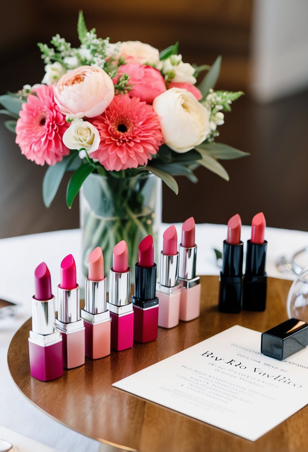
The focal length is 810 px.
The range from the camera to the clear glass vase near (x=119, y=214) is 79.1 centimeters.
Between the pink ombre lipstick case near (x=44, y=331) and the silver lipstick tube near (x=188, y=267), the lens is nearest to the pink ombre lipstick case.
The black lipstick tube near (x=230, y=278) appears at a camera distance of 74.3 centimeters.
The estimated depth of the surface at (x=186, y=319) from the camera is 72.6 centimeters.
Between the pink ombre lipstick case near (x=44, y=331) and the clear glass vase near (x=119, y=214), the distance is 20.3 centimeters.
